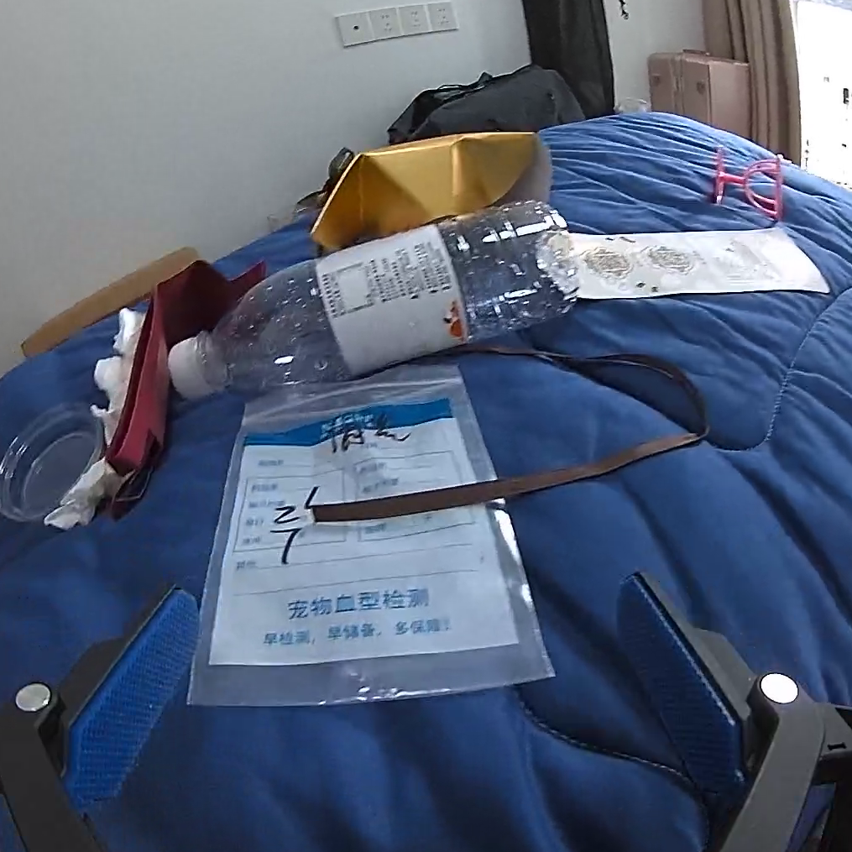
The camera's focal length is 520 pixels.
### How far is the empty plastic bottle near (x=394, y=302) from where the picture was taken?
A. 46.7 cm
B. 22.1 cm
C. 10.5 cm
B.

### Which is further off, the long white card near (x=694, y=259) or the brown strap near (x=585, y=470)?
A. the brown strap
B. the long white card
B.

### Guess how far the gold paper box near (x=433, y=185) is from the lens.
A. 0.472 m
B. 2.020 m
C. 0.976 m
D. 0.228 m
D.

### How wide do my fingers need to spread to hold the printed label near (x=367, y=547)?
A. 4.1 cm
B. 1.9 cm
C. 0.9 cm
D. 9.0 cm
D.

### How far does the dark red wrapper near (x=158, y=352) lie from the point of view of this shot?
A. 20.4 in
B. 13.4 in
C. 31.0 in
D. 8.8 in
D.

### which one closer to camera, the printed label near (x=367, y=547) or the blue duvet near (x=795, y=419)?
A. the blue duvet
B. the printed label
B.

